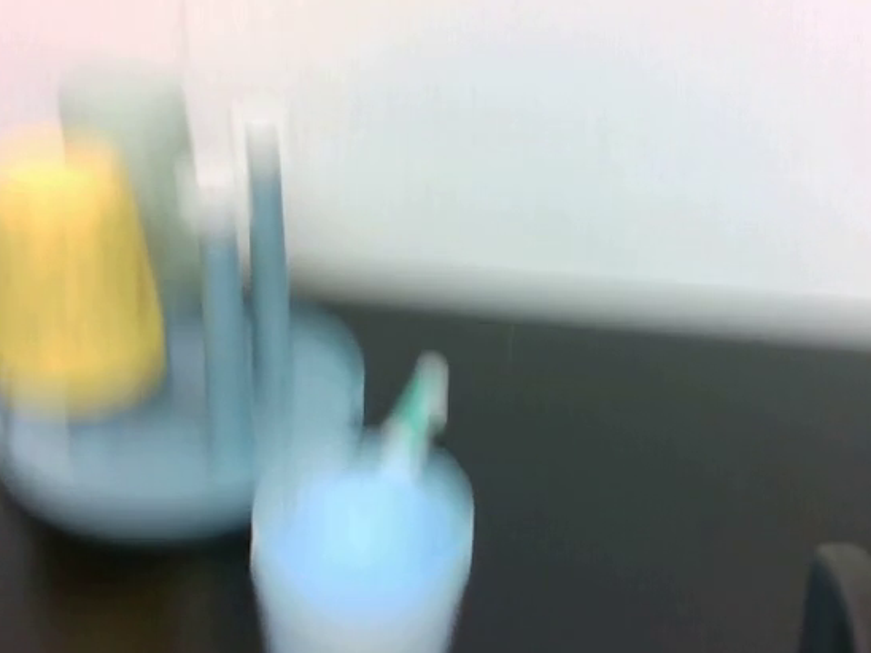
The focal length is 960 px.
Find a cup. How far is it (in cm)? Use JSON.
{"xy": [361, 550], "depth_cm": 37.8}
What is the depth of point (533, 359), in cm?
58.3
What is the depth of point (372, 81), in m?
0.608
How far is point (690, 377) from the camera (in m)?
0.586
